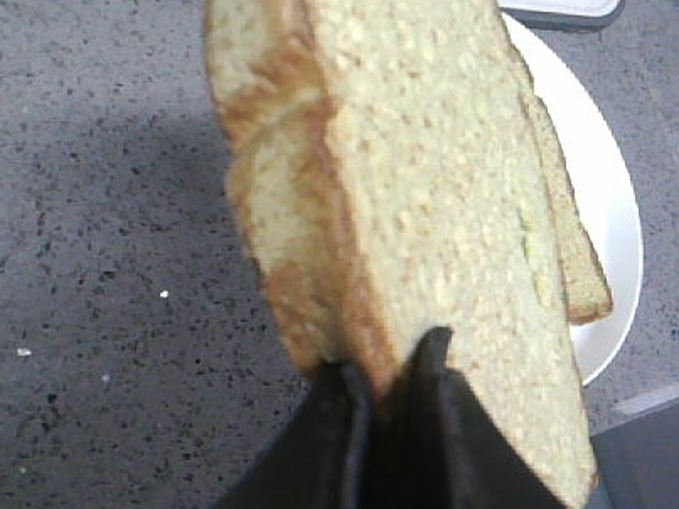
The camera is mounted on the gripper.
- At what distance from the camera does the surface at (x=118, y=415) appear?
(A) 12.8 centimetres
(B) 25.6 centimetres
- (B)
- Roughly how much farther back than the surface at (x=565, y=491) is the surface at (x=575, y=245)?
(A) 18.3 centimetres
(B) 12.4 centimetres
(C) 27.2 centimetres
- (A)
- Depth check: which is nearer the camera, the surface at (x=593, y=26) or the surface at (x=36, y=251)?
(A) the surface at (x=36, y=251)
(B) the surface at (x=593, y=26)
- (A)
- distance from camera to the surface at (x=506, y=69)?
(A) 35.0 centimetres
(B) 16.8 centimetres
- (B)
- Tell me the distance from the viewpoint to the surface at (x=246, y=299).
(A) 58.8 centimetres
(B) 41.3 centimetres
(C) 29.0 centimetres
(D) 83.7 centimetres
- (C)
